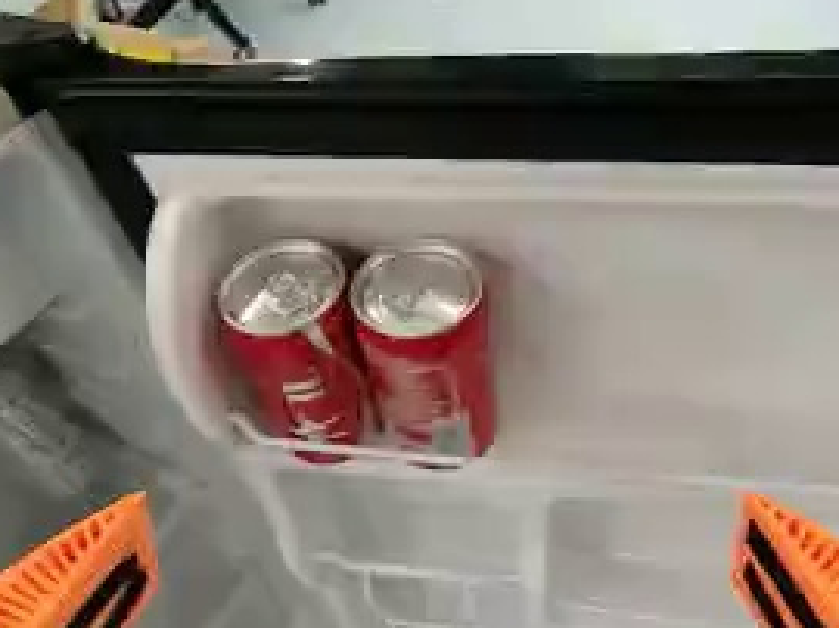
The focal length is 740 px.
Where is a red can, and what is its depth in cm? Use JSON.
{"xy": [287, 318], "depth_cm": 29.9}
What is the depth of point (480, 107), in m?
0.263
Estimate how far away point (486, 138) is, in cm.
27.2
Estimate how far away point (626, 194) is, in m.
0.273
